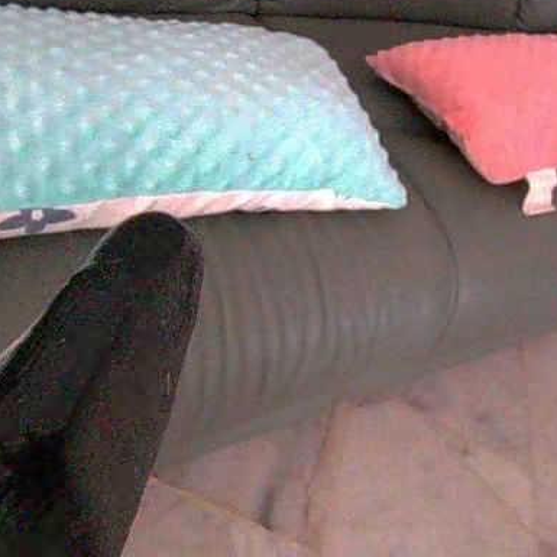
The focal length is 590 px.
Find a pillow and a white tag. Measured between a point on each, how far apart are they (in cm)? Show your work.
Pillow: pixel (531, 104), depth ≈ 64.2 cm
White tag: pixel (537, 203), depth ≈ 63.8 cm
Gap across the image ≈ 10.8 cm
Depth gap = 64.2 - 63.8 = 0.4 cm
Straight-line distance = sqrt(gap across the image^2 + depth gap^2) = sqrt(10.8^2 + 0.4^2) = 10.8 cm
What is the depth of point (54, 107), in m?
0.381
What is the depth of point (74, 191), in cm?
38.0
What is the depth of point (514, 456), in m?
0.911
